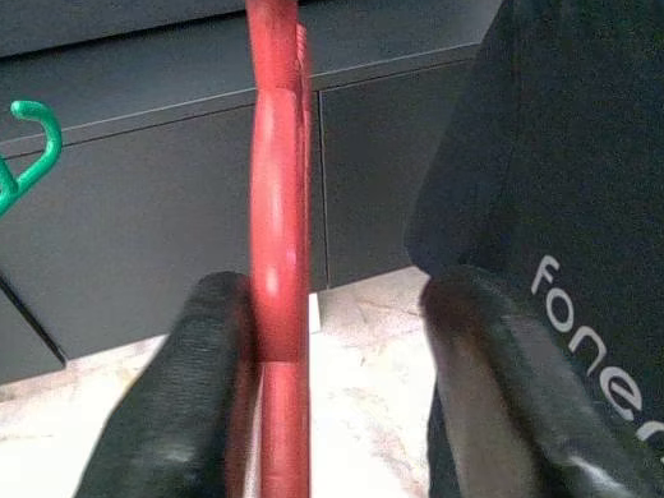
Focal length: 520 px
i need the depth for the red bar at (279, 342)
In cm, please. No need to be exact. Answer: 9 cm or so.
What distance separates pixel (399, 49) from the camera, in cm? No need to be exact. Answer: I'd say 49 cm.
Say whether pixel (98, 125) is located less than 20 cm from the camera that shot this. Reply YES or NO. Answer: NO
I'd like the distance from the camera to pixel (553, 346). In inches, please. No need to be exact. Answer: Estimated at 3 in.
